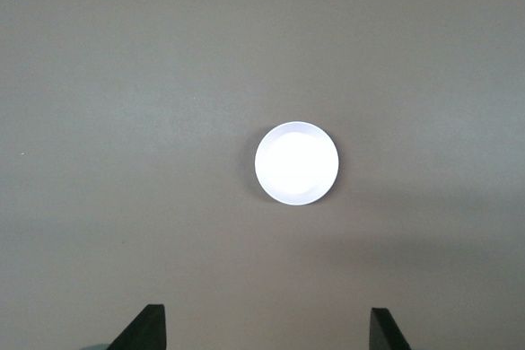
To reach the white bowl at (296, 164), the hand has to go right.
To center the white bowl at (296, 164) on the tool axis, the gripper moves 0.020 m to the right and 0.077 m up.
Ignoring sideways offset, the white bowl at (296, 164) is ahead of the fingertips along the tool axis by 0.386 m.
